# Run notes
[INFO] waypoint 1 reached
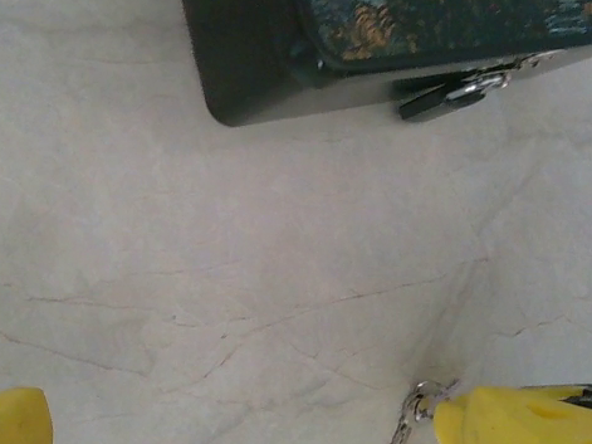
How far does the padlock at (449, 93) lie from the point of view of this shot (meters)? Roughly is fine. Roughly 0.24 m.
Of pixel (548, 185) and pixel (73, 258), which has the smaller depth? Pixel (73, 258).
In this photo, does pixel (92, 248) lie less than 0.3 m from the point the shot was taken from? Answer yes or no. Yes.
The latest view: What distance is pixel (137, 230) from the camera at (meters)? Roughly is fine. Roughly 0.20 m.
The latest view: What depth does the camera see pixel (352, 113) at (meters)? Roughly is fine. Roughly 0.26 m.
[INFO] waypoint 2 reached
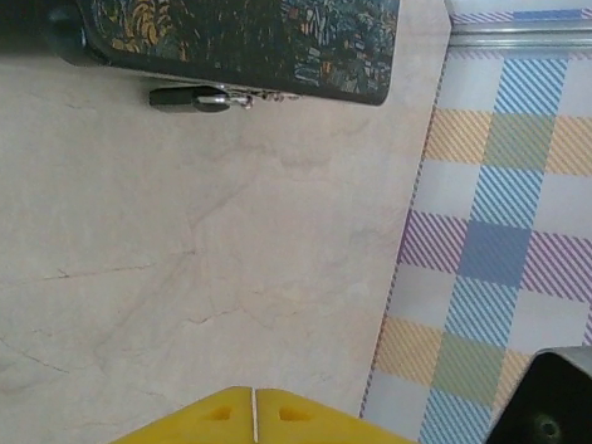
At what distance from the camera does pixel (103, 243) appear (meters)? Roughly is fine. Roughly 0.25 m.
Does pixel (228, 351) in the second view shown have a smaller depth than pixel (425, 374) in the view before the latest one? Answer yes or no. No.
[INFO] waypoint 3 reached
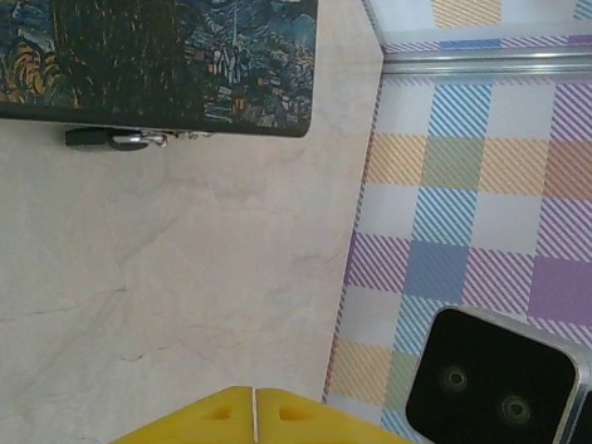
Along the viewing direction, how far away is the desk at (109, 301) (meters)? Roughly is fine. Roughly 0.30 m.
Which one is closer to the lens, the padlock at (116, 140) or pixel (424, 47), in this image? The padlock at (116, 140).
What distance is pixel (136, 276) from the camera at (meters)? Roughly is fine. Roughly 0.32 m.
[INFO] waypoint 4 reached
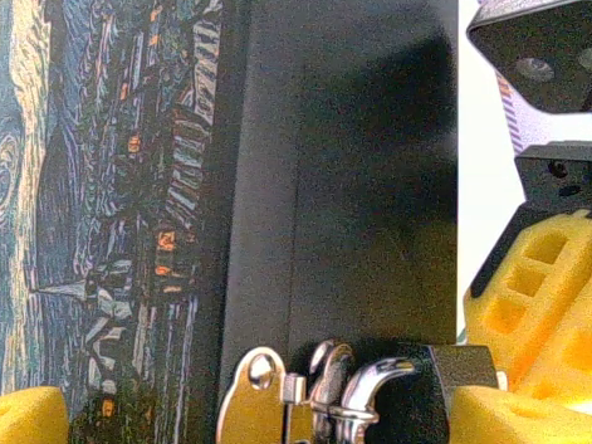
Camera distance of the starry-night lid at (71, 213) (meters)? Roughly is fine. Roughly 0.11 m.
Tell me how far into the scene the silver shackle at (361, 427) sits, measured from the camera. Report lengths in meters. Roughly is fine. Roughly 0.08 m.
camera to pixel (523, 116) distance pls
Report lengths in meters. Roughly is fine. Roughly 0.71 m.
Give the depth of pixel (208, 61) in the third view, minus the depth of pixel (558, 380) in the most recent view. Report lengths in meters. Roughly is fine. 0.09 m.
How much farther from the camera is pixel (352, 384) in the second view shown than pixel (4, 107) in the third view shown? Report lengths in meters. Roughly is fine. 0.54 m.
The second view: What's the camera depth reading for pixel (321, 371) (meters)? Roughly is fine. Roughly 0.56 m.
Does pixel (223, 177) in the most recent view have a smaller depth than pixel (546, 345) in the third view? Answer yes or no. Yes.
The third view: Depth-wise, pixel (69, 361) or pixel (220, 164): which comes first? Pixel (69, 361).
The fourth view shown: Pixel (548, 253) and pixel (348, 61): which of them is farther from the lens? Pixel (548, 253).
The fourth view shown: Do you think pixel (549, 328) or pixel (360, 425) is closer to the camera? Pixel (360, 425).
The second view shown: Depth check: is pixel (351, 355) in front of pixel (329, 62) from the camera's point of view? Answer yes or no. No.
